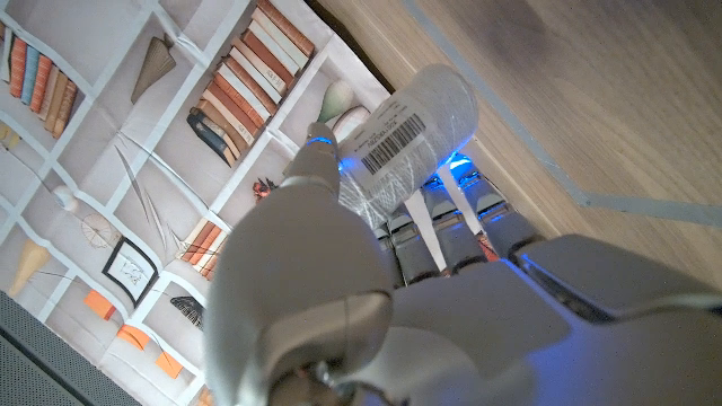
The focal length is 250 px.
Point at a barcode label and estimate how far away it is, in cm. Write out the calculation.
Location: (412, 128)
Edges: (367, 167), (421, 119)
Span in the image = √((421 − 367)² + (167 − 119)²) = 72 px
Actual span ≈ 3.4 cm
Depth = focal length × actual span ÷ span in the image = 250 × 3.4 ÷ 72 = 11.8 cm
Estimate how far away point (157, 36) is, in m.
0.465
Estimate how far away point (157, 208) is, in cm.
50.2
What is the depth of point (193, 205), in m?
0.494
